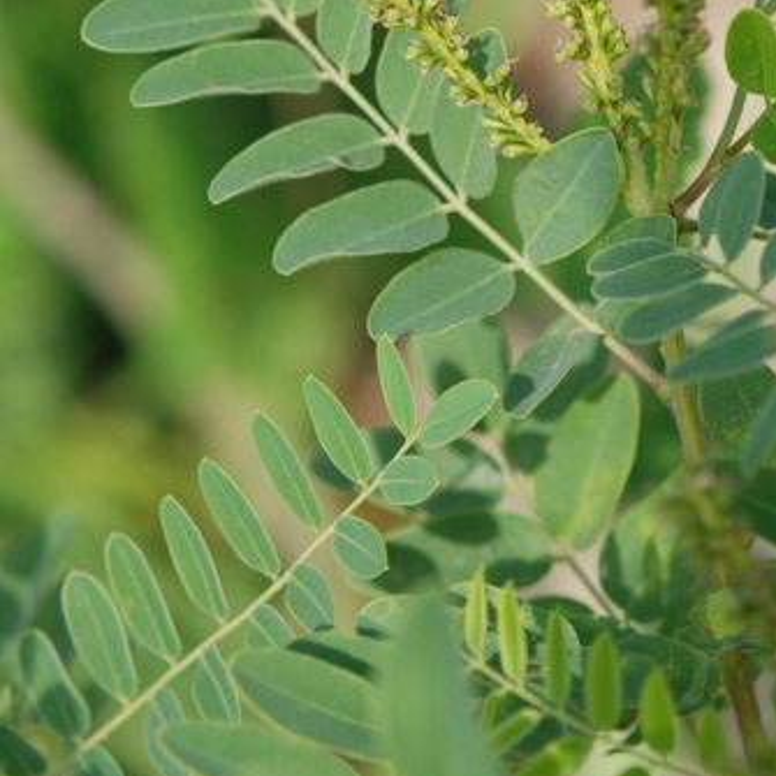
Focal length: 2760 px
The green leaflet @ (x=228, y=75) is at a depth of 0.468 m.
